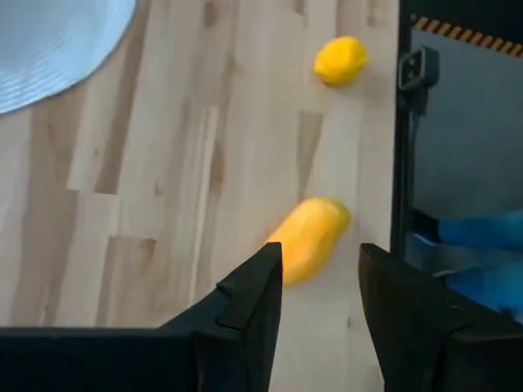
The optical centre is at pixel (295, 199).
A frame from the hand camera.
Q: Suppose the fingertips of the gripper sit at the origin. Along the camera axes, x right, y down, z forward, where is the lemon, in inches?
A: (1.7, -7.0, 11.5)
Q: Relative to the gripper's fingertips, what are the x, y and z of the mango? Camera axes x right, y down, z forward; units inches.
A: (0.0, 0.7, 9.3)
